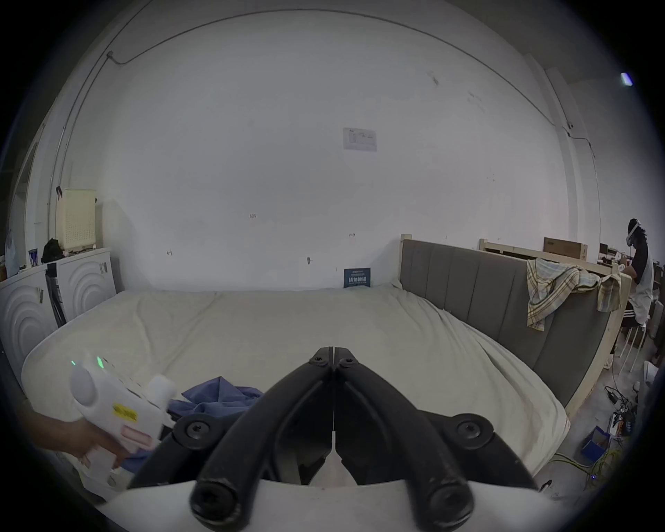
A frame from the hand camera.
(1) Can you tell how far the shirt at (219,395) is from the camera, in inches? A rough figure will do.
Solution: I'd estimate 14 inches.
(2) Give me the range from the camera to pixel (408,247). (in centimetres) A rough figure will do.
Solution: The camera is 110 centimetres from pixel (408,247).
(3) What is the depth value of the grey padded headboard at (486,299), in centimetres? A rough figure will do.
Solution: It's about 51 centimetres away.
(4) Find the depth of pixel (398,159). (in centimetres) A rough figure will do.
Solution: Maybe 117 centimetres.
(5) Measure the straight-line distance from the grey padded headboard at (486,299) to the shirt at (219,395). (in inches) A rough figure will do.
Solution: About 32 inches apart.
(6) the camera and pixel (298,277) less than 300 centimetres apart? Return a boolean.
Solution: true
